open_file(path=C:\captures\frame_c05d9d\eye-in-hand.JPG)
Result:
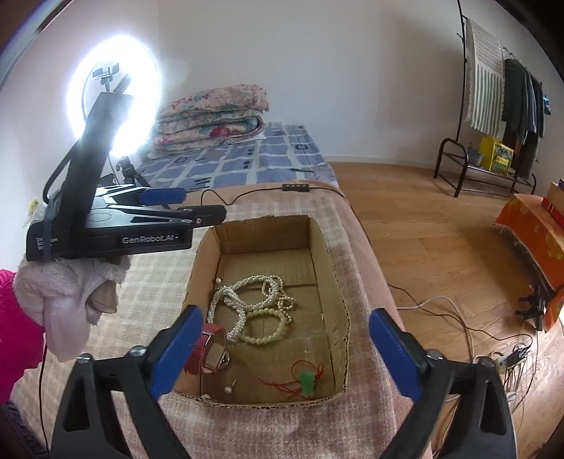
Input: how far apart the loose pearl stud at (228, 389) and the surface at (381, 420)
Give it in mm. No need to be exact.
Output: 175 millimeters
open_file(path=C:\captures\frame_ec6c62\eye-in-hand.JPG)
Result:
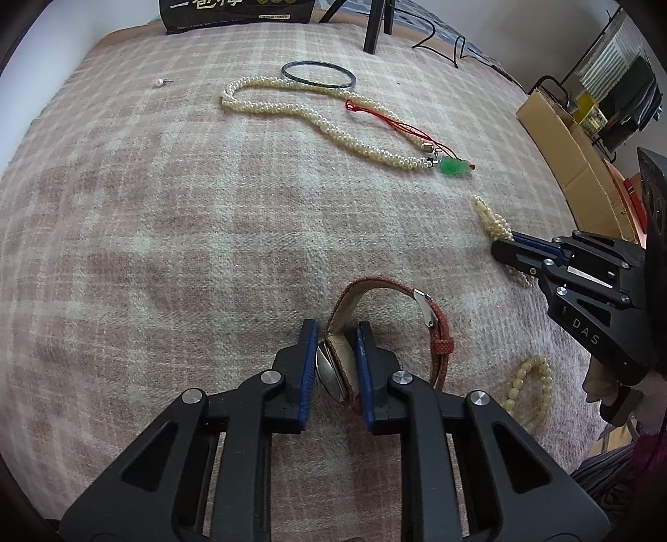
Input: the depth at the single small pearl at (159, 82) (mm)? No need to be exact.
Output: 153 millimeters
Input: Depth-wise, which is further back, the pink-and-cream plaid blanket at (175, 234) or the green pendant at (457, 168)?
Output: The green pendant
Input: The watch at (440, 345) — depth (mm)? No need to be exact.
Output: 98 millimeters
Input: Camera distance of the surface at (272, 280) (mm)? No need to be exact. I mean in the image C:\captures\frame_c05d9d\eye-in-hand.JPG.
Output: 302 millimeters
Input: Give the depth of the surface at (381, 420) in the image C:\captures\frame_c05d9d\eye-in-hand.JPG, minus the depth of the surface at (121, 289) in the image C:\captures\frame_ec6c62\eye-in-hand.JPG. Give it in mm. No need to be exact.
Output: 58 millimeters
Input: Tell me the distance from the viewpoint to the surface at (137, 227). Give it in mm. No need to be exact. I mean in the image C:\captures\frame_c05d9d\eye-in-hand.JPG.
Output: 105 millimeters
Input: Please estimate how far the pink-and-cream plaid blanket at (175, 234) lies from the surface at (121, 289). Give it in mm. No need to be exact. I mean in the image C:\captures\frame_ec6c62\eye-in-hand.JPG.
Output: 44 millimeters
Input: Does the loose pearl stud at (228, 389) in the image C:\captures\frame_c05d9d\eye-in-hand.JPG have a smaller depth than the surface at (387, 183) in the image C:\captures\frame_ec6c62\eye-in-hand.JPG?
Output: No
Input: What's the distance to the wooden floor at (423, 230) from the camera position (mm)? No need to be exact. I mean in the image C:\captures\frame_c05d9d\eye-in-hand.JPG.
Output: 923 millimeters
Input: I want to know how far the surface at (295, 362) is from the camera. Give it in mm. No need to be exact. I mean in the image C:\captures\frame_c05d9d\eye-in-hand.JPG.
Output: 222 millimeters
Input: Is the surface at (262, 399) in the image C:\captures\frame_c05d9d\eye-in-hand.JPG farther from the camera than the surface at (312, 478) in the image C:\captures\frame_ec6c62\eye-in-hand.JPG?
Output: Yes
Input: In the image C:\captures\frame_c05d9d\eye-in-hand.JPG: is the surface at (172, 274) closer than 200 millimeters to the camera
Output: No
